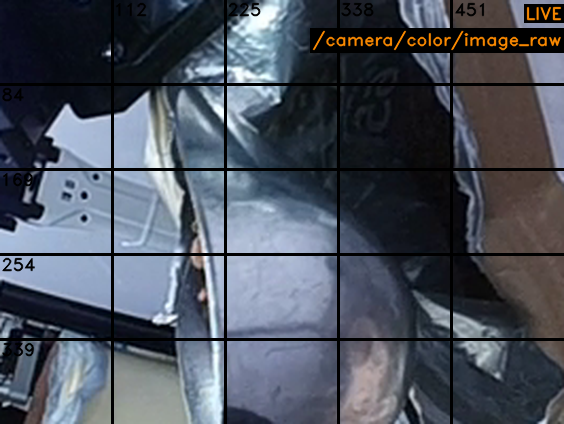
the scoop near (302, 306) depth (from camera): 10.1cm.
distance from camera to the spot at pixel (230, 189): 11.5cm.
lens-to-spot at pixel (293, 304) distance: 10.1cm.
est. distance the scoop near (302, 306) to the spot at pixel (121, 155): 72.7cm.
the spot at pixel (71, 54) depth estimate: 20.2cm.
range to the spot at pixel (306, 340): 10.0cm.
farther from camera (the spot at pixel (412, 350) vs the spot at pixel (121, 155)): The spot at pixel (121, 155).
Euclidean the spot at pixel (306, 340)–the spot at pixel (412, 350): 2.1cm.
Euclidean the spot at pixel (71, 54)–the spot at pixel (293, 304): 13.3cm.
